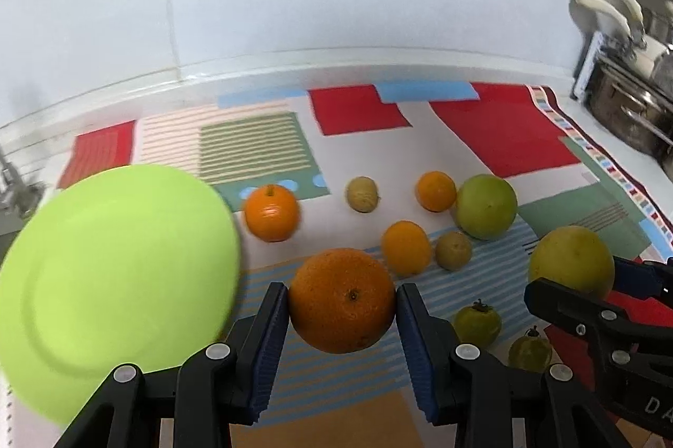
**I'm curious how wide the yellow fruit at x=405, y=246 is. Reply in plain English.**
0.031 meters

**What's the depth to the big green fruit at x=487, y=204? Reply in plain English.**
The depth is 0.216 meters.

